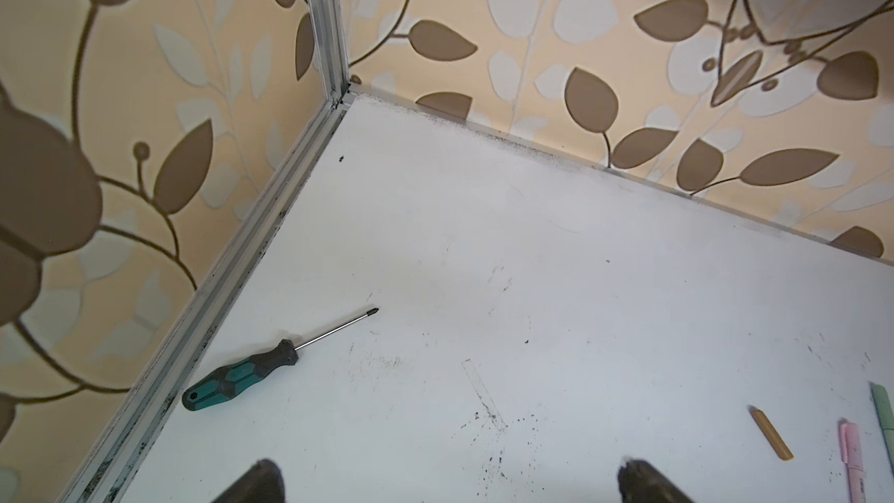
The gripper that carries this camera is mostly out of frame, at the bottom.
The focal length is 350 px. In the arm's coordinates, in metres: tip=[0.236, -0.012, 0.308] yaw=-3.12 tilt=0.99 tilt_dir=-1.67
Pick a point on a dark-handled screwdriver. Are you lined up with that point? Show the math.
Dark-handled screwdriver: pixel (233, 378)
Going straight down, the gripper lands at: (398, 491)
Offset right in the picture ≈ -0.174 m
Offset up in the picture ≈ 0.094 m
Picture right, in the arm's axes = (cos(yaw), sin(yaw)) = (cos(-3.12), sin(-3.12)) = (-1.000, -0.022)
Picture up, in the arm's axes = (-sin(yaw), cos(yaw)) = (0.022, -1.000)
Move = offset right × picture right + offset up × picture up = -0.174 × (-1.000, -0.022) + 0.094 × (0.022, -1.000) = (0.176, -0.090) m
Goal = tip + move = (0.236, -0.012) + (0.176, -0.090) = (0.412, -0.102) m
Length of the move = √(0.176² + (-0.090)²) = 0.198 m
Lined up (within 0.02 m)? 0.198 ≥ 0.02, so no
